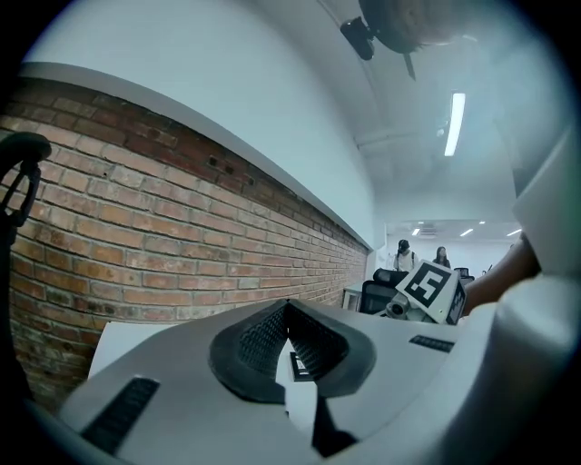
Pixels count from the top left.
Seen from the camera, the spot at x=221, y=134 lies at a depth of 15 inches.
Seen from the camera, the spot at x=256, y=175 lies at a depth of 25 inches.
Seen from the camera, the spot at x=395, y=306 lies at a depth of 6 inches.
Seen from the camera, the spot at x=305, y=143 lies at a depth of 28 inches.
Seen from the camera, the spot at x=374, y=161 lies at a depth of 91 inches.
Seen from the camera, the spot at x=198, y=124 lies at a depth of 13 inches.
